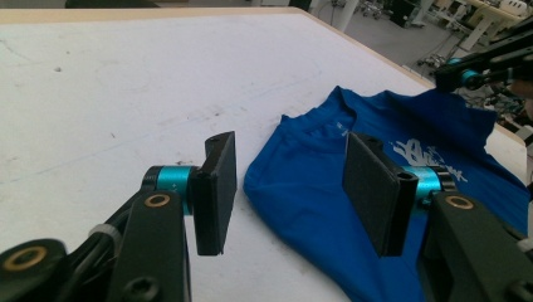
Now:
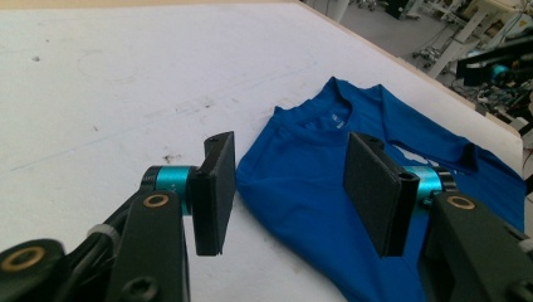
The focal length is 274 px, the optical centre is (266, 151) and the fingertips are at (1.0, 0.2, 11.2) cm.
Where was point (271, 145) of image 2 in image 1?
[278, 152]
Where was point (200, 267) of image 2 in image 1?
[211, 267]
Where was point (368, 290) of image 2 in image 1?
[371, 290]
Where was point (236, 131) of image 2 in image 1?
[243, 137]
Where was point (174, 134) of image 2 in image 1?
[186, 140]
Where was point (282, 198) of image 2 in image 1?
[288, 202]
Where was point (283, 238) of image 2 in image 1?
[290, 241]
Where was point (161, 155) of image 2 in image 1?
[174, 160]
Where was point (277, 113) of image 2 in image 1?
[283, 121]
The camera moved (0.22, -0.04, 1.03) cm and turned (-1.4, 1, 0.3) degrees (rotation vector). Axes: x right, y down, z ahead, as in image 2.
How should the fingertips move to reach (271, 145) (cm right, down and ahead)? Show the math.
Same point in image 1: (278, 152)
Lens distortion: small
With the camera's turn undone = (278, 152) rotated by (1.4, -1, -0.3) degrees = (273, 145)
Parallax in x = 273 − 271 = 2 px, too small to triangulate
Depth by eye ≈ 23.9 cm
Right of the camera = (x − centre x) × depth / focal length = (271 − 266) × 23.9 / 274 = 0.4 cm
Down from the camera = (y − centre y) × depth / focal length = (145 − 151) × 23.9 / 274 = -0.5 cm
Offset = (right, down, depth) − fingertips = (0.4, -0.5, 23.9) − (1.0, 0.2, 11.2) = (-0.6, -0.7, 12.7) cm
If I closed now, would that point be between the fingertips? no
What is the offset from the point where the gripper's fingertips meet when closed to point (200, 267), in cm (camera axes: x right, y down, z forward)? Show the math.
Same point in image 1: (211, 267)
Lens distortion: small
With the camera's turn undone = (211, 267) rotated by (1.4, -1, -0.3) degrees = (207, 260)
Parallax in x = 207 − 200 = 7 px, too small to triangulate
Depth by eye ≈ 15.7 cm
Right of the camera = (x − centre x) × depth / focal length = (200 − 266) × 15.7 / 274 = -3.8 cm
Down from the camera = (y − centre y) × depth / focal length = (267 − 151) × 15.7 / 274 = 6.6 cm
Offset = (right, down, depth) − fingertips = (-3.8, 6.6, 15.7) − (1.0, 0.2, 11.2) = (-4.8, 6.4, 4.5) cm
If I closed now, would that point be between the fingertips? no
